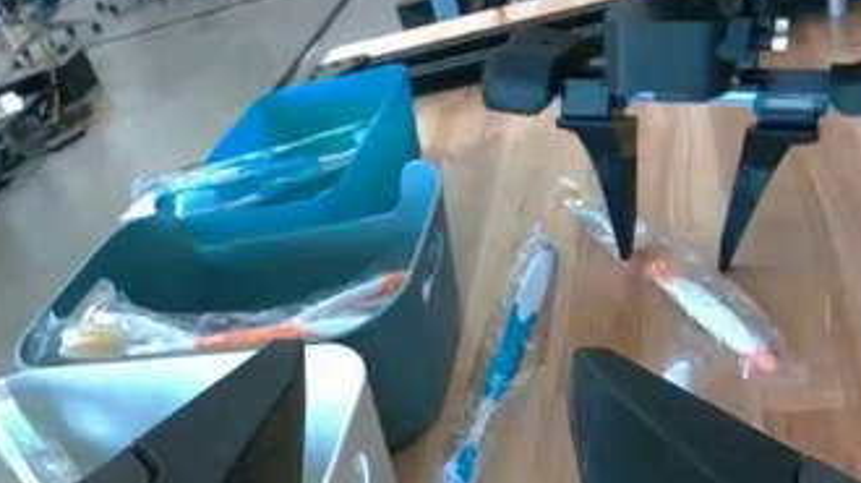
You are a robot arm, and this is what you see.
Is the small rectangular blue plastic bin at (178, 272) less than 90 cm away from the gripper tips or not? Format: JSON -> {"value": true}
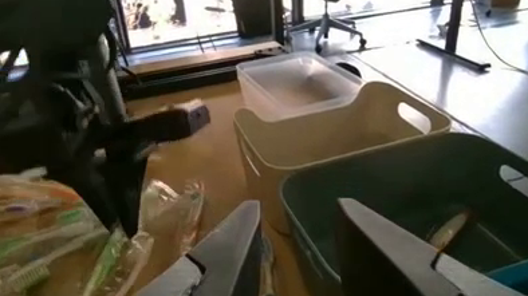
Is the beige bin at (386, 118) less than 100 cm away from the gripper tips or not? Format: JSON -> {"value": true}
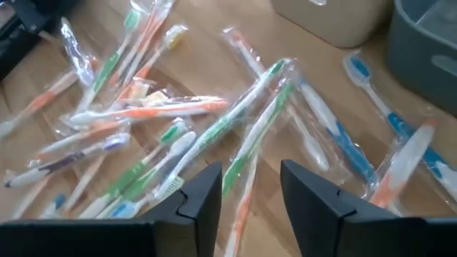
Is the grey bin at (423, 36) less than 7.3 cm away from the gripper tips or not? Format: JSON -> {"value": false}
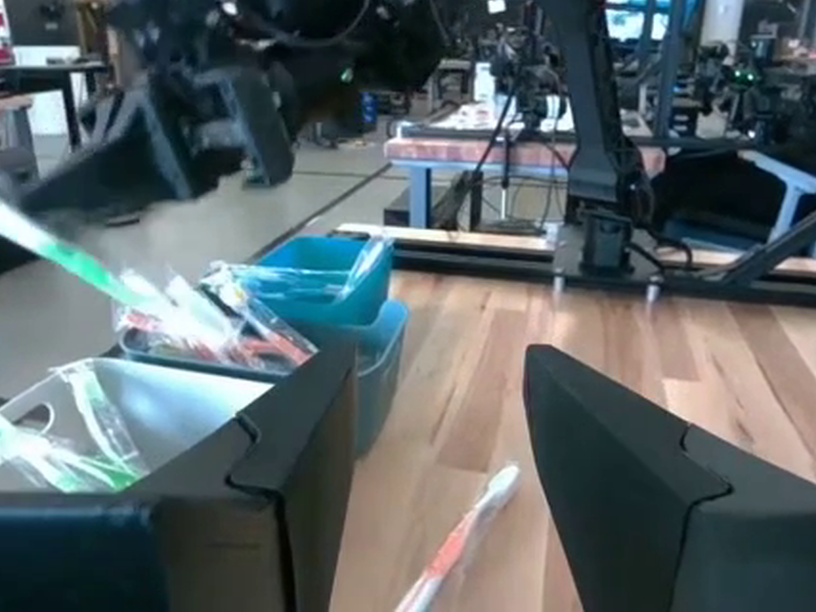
Is the grey bin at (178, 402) less than 60 cm away from the gripper tips or not? Format: JSON -> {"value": true}
